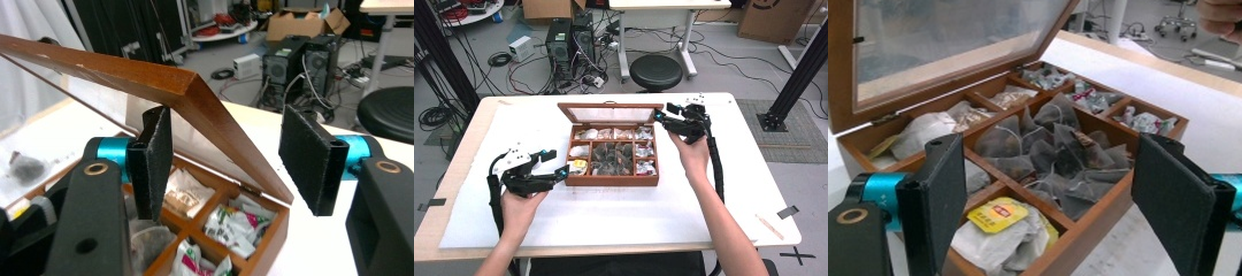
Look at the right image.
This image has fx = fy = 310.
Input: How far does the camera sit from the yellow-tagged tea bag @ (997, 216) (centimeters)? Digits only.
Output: 19.2
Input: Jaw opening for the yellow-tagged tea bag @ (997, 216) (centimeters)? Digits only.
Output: 3.3
